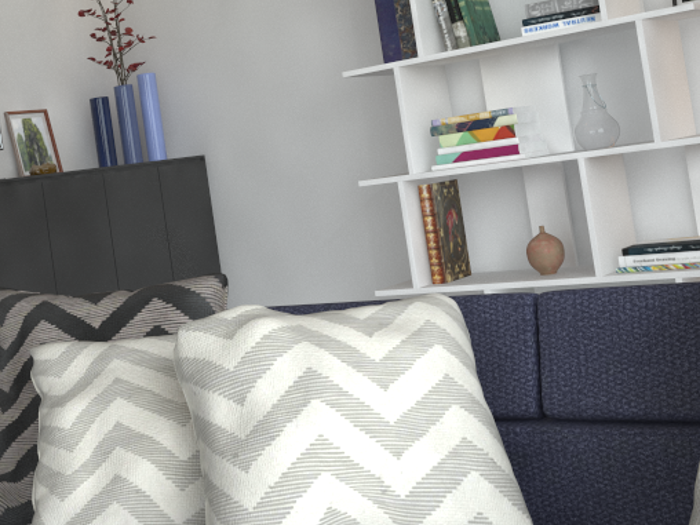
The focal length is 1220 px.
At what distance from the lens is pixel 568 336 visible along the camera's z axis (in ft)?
5.38

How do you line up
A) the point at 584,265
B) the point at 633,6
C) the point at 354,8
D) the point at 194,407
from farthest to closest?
the point at 354,8 > the point at 584,265 > the point at 633,6 > the point at 194,407

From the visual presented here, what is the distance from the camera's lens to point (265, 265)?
4622 mm

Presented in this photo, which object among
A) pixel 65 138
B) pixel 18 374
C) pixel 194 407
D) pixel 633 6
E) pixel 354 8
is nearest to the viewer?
pixel 194 407

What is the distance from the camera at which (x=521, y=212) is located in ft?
13.1

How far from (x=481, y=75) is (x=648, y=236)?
0.73m

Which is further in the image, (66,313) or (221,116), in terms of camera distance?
(221,116)

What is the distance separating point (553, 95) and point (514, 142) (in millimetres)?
262

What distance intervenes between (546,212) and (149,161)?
1464 millimetres

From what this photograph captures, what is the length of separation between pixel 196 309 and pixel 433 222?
6.74 feet

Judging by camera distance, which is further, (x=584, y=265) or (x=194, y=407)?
(x=584, y=265)

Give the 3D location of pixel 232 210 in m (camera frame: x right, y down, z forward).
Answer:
(-0.45, -0.20, 4.67)

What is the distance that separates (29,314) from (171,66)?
292cm

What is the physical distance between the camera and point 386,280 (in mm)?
4330

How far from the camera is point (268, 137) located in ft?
14.8

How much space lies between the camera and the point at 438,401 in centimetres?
157

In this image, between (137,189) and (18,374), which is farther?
(137,189)

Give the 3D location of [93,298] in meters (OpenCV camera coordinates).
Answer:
(-0.41, 0.06, 1.96)

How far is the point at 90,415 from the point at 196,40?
3150 mm

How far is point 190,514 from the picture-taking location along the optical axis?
62.6 inches

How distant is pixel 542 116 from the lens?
3870 mm

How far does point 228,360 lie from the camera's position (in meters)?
1.57

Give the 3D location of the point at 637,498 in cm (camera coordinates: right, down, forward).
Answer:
(35, 29, 158)
